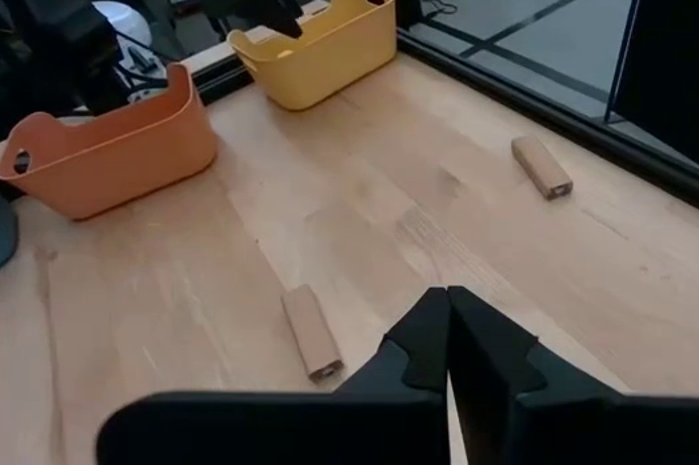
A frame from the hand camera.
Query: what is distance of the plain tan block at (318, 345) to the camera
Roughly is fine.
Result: Around 31 cm.
